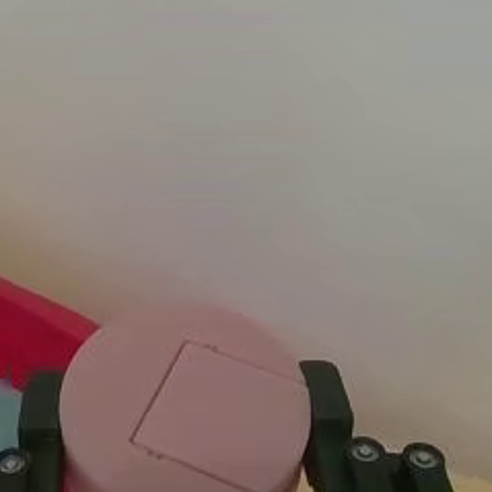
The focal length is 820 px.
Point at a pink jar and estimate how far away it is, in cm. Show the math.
Pixel: (180, 437)
Endpoints: (62, 436), (307, 436)
Size in pixels = 307 − 62 = 245 px
Actual size ≈ 4.6 cm
Distance from the camera = focal length × actual size ÷ size in pixels = 820 × 4.6 ÷ 245 = 15.4 cm
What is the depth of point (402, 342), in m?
0.374
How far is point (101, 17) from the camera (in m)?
0.404
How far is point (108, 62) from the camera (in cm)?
41.2
